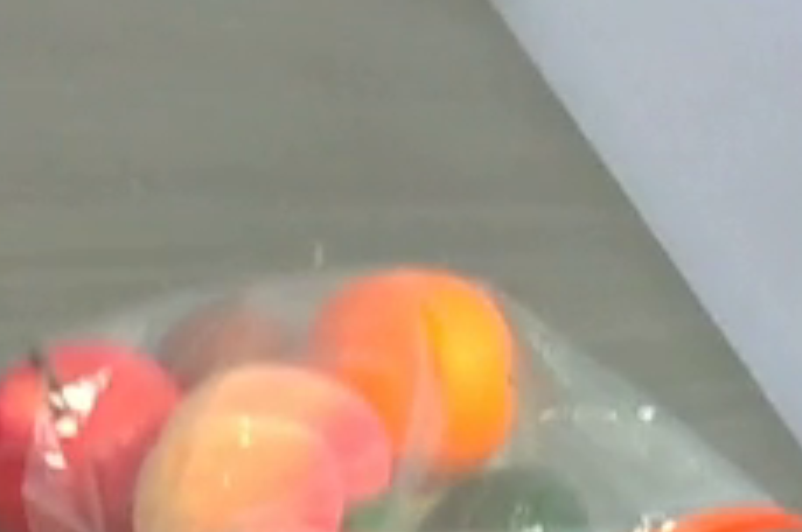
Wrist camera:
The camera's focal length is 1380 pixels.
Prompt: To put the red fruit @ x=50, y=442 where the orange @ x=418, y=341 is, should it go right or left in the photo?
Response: right

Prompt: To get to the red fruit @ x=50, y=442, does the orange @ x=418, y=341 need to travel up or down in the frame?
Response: down

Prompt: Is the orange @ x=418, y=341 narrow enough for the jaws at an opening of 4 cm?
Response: No.

